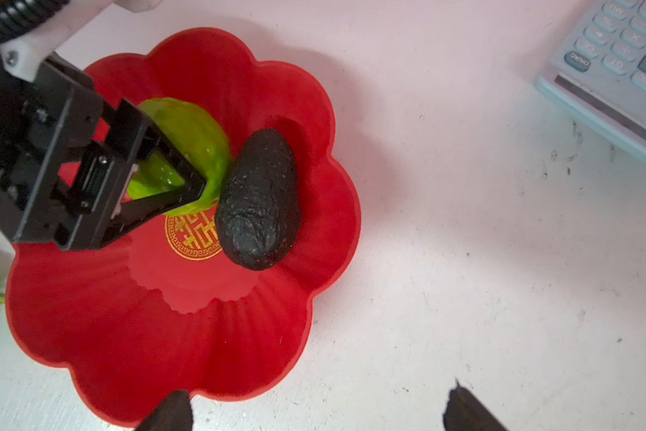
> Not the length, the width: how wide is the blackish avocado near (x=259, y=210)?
5.4 centimetres
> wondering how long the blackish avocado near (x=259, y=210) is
9.1 centimetres
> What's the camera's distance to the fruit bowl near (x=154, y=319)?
25.7 centimetres
